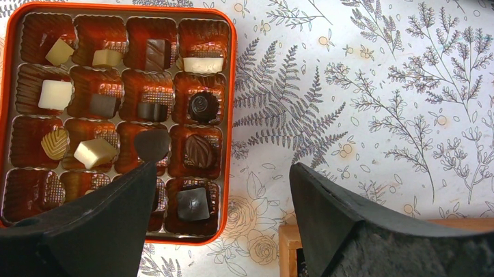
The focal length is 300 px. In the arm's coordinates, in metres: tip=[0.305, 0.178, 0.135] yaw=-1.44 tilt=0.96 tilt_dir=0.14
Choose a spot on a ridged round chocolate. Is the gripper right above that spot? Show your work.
Ridged round chocolate: pixel (198, 147)
Going straight down, the gripper lands at: (226, 166)
Offset right in the picture ≈ -0.026 m
Offset up in the picture ≈ 0.016 m
Picture right, in the arm's axes = (cos(yaw), sin(yaw)) = (cos(-1.44), sin(-1.44)) = (0.130, -0.991)
Picture up, in the arm's axes = (-sin(yaw), cos(yaw)) = (0.991, 0.130)
Move = offset right × picture right + offset up × picture up = -0.026 × (0.130, -0.991) + 0.016 × (0.991, 0.130) = (0.012, 0.028) m
Goal = tip + move = (0.305, 0.178) + (0.012, 0.028) = (0.317, 0.206) m
Length of the move = √(0.012² + 0.028²) = 0.030 m
Lined up (within 0.02 m)? 0.030 ≥ 0.02, so no
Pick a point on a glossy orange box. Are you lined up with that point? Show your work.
Glossy orange box: pixel (37, 182)
Going straight down, the gripper lands at: (226, 166)
Offset right in the picture ≈ -0.166 m
Offset up in the picture ≈ -0.014 m
Picture right, in the arm's axes = (cos(yaw), sin(yaw)) = (cos(-1.44), sin(-1.44)) = (0.130, -0.991)
Picture up, in the arm's axes = (-sin(yaw), cos(yaw)) = (0.991, 0.130)
Move = offset right × picture right + offset up × picture up = -0.166 × (0.130, -0.991) + (-0.014) × (0.991, 0.130) = (-0.035, 0.163) m
Goal = tip + move = (0.305, 0.178) + (-0.035, 0.163) = (0.270, 0.341) m
Length of the move = √((-0.035)² + 0.163²) = 0.167 m
Lined up (within 0.02 m)? 0.167 ≥ 0.02, so no
